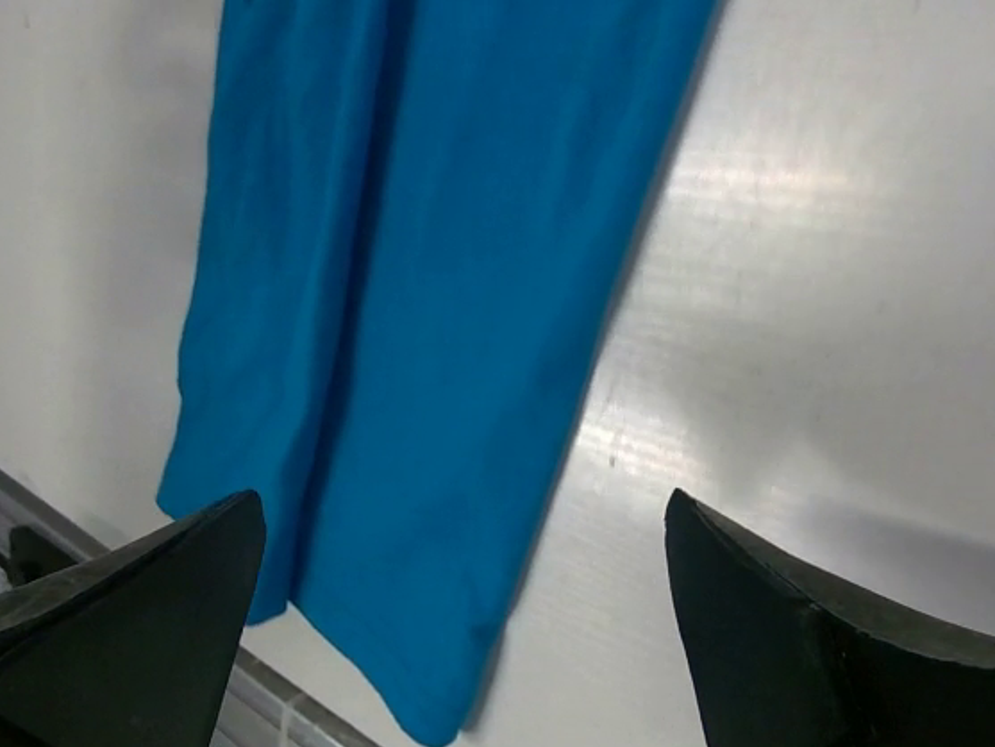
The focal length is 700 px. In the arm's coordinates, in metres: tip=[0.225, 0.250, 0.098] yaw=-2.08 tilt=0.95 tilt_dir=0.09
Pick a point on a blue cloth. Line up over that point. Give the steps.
Blue cloth: pixel (433, 165)
Going straight down, the gripper lands at: (645, 454)
Offset right in the picture ≈ -0.075 m
Offset up in the picture ≈ 0.094 m
Picture right, in the arm's axes = (cos(yaw), sin(yaw)) = (cos(-2.08), sin(-2.08)) = (-0.487, -0.873)
Picture up, in the arm's axes = (-sin(yaw), cos(yaw)) = (0.873, -0.487)
Move = offset right · picture right + offset up · picture up = -0.075 · (-0.487, -0.873) + 0.094 · (0.873, -0.487) = (0.119, 0.020) m
Goal = tip + move = (0.225, 0.250) + (0.119, 0.020) = (0.344, 0.270) m
Distance to move = √(0.119² + 0.020²) = 0.121 m
Already lined up (within 0.02 m)? 0.121 ≥ 0.02, so no
